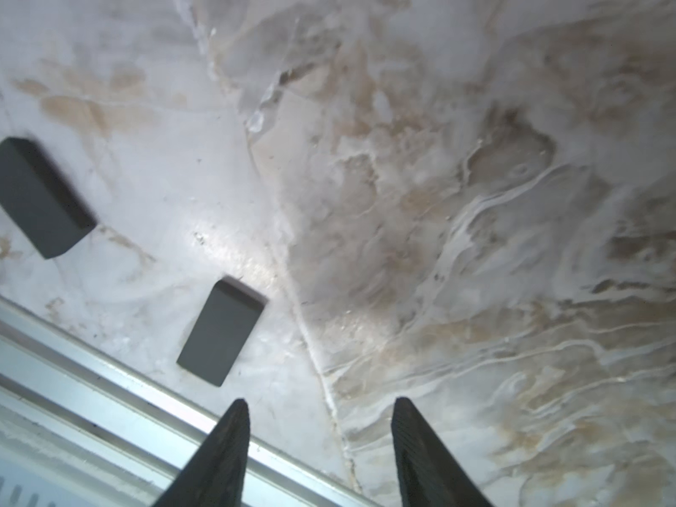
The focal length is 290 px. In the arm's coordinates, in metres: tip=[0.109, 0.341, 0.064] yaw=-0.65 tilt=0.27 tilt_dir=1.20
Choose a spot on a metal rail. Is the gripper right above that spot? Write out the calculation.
Metal rail: pixel (55, 363)
Going straight down, the gripper lands at: (332, 340)
Error right in the image ≈ -0.149 m
Error up in the image ≈ -0.018 m
Image right, in the arm's axes = (cos(yaw), sin(yaw)) = (cos(-0.65), sin(-0.65)) = (0.796, -0.605)
Image up, in the arm's axes = (-sin(yaw), cos(yaw)) = (0.605, 0.796)
Move = error right * image right + error up * image up = -0.149 * (0.796, -0.605) + (-0.018) * (0.605, 0.796) = (-0.129, 0.076) m
New position = tip + move = (0.109, 0.341) + (-0.129, 0.076) = (-0.020, 0.417) m
Length of the move = sqrt((-0.129)^2 + 0.076^2) = 0.150 m
Lined up (within 0.02 m)? 0.150 >= 0.02, so no
